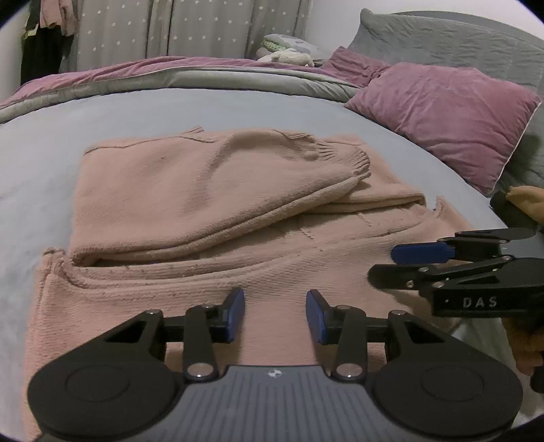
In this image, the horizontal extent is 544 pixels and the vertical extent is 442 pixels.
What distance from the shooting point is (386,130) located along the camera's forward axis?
0.697 metres

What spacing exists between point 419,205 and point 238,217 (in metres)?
0.257

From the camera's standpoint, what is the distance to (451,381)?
45 millimetres

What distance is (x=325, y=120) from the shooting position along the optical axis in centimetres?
61.7

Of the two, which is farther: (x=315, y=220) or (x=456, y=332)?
(x=315, y=220)

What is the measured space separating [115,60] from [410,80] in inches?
85.92

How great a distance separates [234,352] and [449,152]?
0.684 m

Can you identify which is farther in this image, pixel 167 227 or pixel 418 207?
pixel 418 207

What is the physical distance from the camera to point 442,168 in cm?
52.3

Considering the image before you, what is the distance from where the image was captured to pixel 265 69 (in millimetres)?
807

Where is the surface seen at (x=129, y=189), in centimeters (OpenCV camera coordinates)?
(-13.2, -4.0, 20.0)

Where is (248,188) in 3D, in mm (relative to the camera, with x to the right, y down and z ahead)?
(-24, -41, 224)

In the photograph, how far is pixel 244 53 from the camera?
1836 mm

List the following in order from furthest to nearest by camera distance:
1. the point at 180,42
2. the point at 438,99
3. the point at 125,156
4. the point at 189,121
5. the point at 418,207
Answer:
the point at 180,42
the point at 438,99
the point at 189,121
the point at 418,207
the point at 125,156

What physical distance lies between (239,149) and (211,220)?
12.8cm

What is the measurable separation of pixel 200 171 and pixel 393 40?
1.400 m

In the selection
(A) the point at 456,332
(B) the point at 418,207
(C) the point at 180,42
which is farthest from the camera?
(C) the point at 180,42

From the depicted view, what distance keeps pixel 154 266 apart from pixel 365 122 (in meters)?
0.769

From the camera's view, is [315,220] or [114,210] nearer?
[114,210]

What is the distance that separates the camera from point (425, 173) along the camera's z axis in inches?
18.14

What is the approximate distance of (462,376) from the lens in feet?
0.150

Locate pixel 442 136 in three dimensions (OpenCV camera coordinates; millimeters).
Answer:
(449, -261, 533)

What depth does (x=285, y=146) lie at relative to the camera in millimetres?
318
